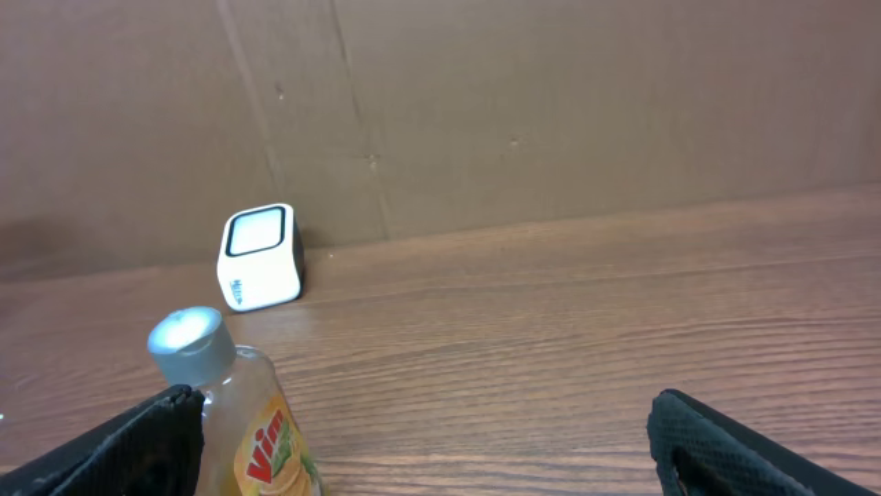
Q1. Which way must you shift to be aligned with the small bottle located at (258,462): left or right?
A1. left

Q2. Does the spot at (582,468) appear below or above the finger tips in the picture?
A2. below

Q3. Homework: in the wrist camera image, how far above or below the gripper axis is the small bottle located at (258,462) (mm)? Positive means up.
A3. -110

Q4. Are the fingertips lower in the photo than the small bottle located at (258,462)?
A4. no

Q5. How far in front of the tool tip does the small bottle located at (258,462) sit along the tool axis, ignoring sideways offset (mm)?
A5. 77

